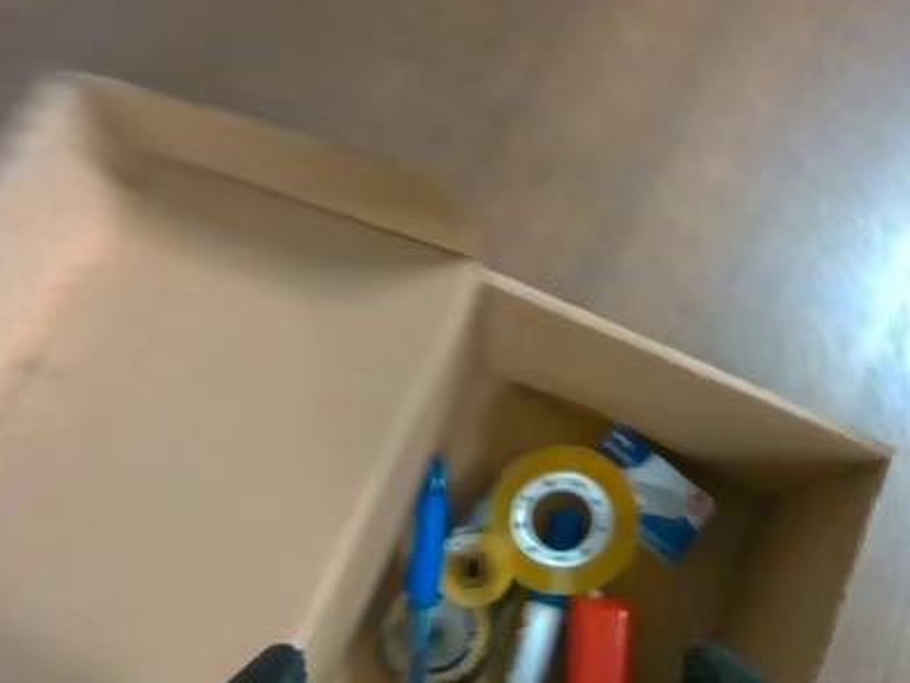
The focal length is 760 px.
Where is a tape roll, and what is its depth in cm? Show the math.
Position in the image: (560, 479)
Edges: (488, 520), (637, 520)
Size in the image = 637 - 488 = 149 px
Actual size ~ 5.4 cm
Depth = focal length * actual size / size in the image = 760 * 5.4 / 149 = 27.5 cm
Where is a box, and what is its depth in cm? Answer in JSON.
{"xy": [200, 331], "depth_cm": 23.5}
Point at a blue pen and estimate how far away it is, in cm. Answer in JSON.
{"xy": [432, 516], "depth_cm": 28.1}
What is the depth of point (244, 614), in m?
0.207
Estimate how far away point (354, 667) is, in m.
0.292
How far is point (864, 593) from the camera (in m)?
0.306
